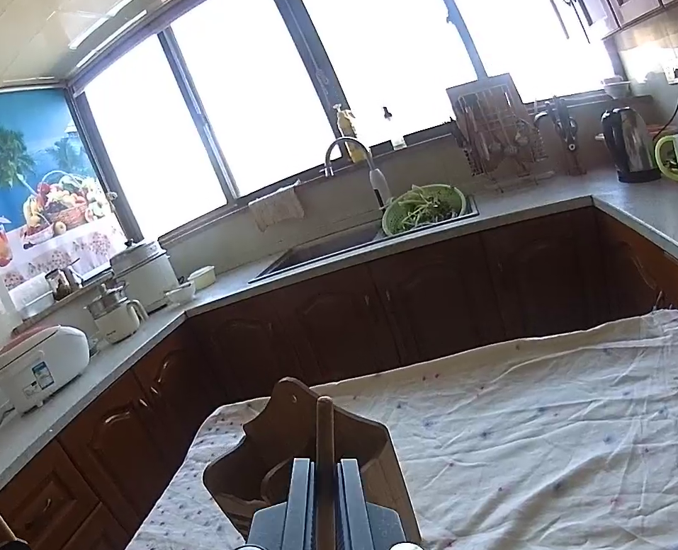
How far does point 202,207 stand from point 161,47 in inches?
37.42

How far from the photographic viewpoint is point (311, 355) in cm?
149.3

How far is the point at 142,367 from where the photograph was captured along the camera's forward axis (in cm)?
129.2

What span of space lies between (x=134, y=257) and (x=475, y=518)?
1.800 meters

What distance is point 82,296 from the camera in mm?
1698

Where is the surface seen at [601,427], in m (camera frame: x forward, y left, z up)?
(0.377, -0.279, -0.146)

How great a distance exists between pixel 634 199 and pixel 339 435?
1.019m

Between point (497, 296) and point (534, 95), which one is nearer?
point (497, 296)

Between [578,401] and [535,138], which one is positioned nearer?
[578,401]

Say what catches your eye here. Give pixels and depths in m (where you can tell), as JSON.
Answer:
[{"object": "holder", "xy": [261, 474]}, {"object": "rice cooker", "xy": [41, 365], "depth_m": 1.106}]

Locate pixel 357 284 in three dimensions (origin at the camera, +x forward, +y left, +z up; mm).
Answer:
(1370, -58, -28)

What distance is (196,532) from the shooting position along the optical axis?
0.438 metres

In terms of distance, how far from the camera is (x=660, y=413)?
353mm

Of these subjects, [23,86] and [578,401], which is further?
[23,86]

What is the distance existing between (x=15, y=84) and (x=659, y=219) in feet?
9.010

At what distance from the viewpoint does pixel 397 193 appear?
5.775 ft

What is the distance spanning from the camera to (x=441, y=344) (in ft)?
4.469

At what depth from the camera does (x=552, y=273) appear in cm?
119.6
